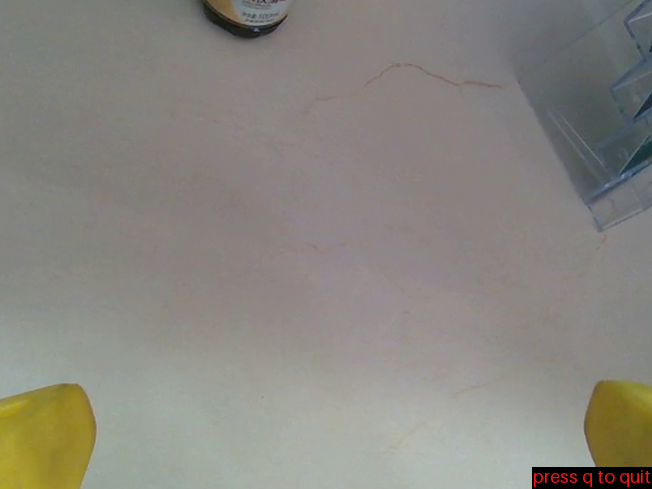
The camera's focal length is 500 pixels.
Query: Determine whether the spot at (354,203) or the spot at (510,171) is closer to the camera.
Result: the spot at (354,203)
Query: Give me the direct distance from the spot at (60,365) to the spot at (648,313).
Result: about 30.3 cm
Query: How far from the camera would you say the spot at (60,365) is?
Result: about 17.4 cm
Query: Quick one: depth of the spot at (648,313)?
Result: about 28.7 cm
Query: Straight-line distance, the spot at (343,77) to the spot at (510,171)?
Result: about 10.6 cm
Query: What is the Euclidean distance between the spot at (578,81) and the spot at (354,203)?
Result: about 18.8 cm
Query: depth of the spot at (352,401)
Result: about 21.0 cm
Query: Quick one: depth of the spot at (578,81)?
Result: about 30.9 cm
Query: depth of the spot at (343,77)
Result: about 24.2 cm
